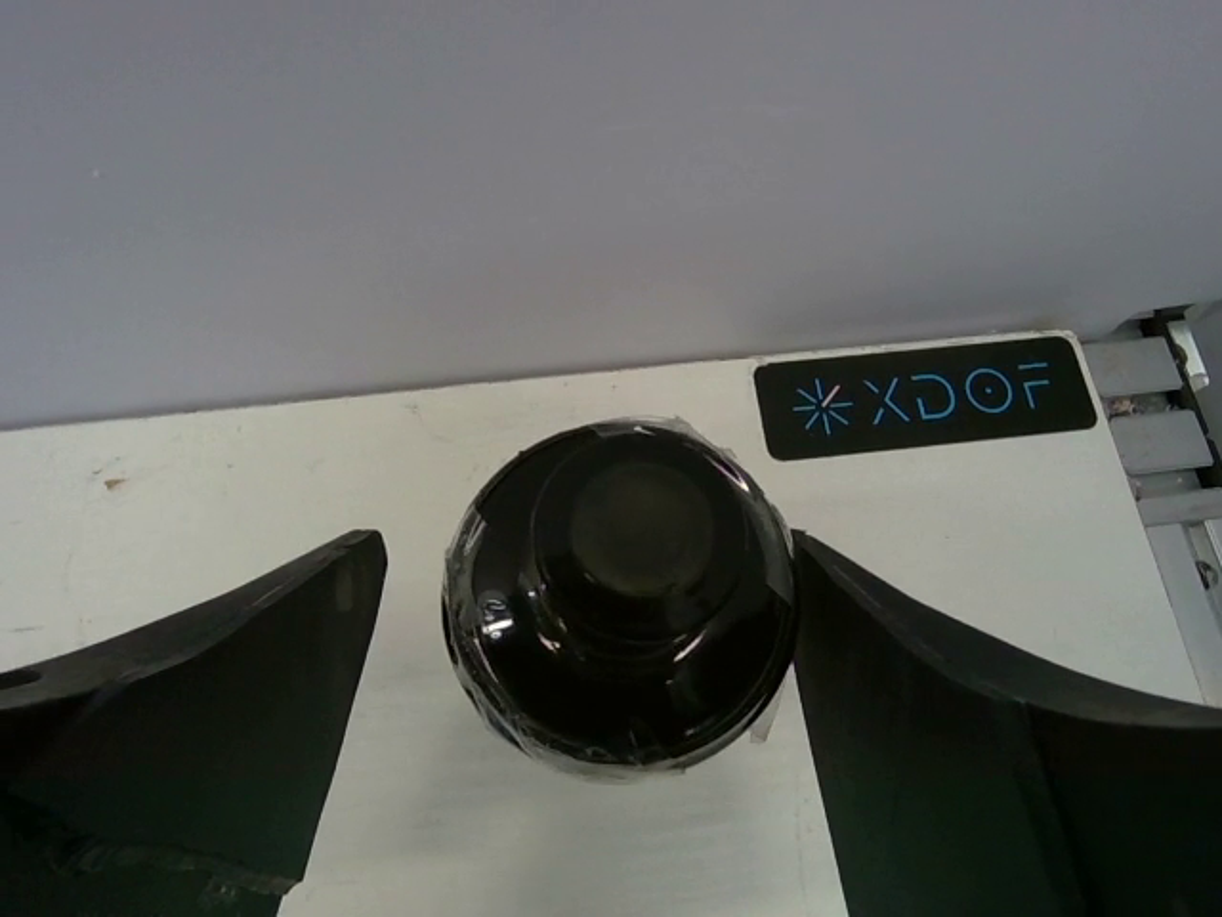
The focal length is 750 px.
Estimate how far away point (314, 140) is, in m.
0.152
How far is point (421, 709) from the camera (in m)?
0.214
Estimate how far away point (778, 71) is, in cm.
15.1
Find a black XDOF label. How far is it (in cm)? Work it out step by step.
Pixel: (927, 398)
Endpoints: (761, 413), (1084, 381)
Size in pixels = sqrt((1084 - 761)^2 + (413 - 381)^2) = 325 px
Actual size ≈ 11.3 cm
Distance from the camera = focal length * actual size / size in pixels = 750 * 11.3 / 325 = 26.1 cm
